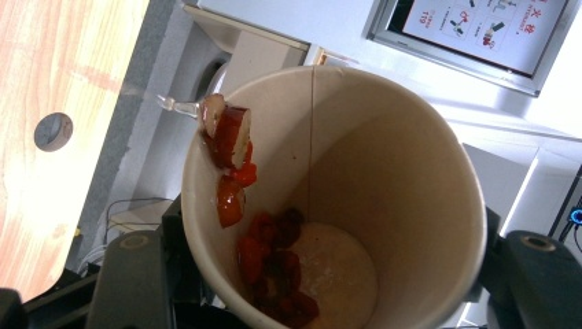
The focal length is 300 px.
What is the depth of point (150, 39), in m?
1.323
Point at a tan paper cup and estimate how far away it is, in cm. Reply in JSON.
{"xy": [360, 159], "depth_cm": 12.5}
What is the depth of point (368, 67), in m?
1.403
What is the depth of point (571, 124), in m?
1.307
